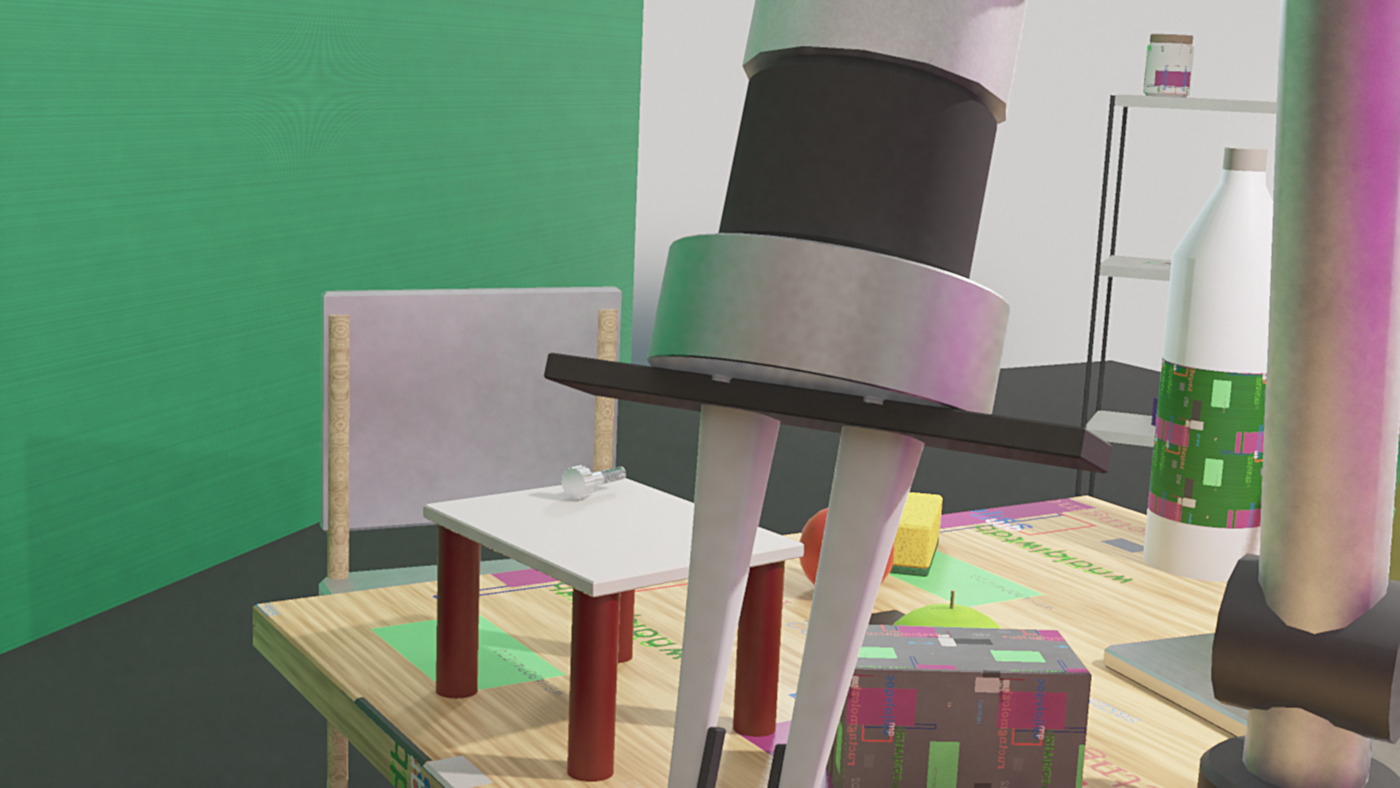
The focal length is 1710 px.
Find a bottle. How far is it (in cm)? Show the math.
Position in the image: (1214, 382)
Edge pixels: (1199, 579), (1239, 147)
Size in the image = sqrt((1239 - 1199)^2 + (579 - 147)^2) = 434 px
Physical size: about 31.3 cm
Depth = focal length * physical size / size in the image = 1710 * 31.3 / 434 = 123.3 cm
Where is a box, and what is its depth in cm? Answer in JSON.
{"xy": [963, 710], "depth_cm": 82.4}
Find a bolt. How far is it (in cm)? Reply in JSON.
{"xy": [586, 481], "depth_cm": 97.0}
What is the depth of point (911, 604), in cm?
116.4
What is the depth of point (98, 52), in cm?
334.9
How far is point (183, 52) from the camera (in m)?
3.589
